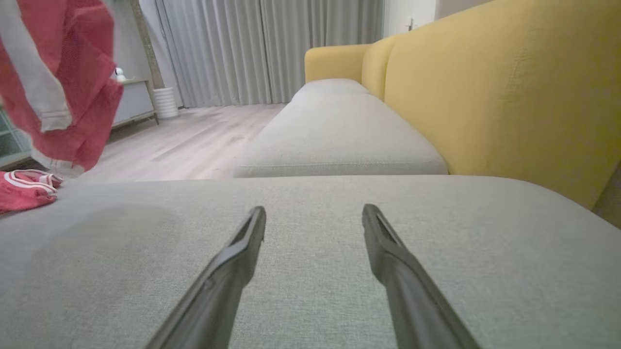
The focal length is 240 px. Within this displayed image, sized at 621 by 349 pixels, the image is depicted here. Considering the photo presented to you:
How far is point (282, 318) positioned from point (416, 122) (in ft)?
2.829

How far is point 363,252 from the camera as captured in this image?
238 mm

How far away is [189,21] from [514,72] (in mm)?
4167

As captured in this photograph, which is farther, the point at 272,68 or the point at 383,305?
the point at 272,68

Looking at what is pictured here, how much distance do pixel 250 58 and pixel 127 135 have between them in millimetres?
1987

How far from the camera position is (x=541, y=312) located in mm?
178

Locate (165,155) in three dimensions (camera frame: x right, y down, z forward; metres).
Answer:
(-1.095, -0.284, 1.778)

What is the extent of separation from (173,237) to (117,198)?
19.9 centimetres

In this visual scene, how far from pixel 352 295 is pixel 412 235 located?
0.346 feet

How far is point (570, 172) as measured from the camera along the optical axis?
0.462 meters

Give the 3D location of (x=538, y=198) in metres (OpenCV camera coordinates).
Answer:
(0.334, 0.007, 0.339)

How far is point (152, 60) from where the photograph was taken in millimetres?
2930

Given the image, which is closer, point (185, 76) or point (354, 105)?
point (354, 105)

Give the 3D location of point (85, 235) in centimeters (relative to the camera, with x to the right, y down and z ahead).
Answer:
(-28.4, 5.3, 29.0)

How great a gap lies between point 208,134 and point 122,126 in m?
1.387

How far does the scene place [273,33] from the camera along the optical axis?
10.714 ft

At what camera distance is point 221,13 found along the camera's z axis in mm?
3201

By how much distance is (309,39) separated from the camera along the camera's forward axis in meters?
3.274

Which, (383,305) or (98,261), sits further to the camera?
(98,261)

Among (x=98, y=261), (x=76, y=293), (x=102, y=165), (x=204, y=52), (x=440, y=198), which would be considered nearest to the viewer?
(x=76, y=293)

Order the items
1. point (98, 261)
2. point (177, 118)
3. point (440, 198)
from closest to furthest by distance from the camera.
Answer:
point (98, 261)
point (440, 198)
point (177, 118)

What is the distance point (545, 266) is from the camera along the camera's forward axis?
0.708ft

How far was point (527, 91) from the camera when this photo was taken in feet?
1.368
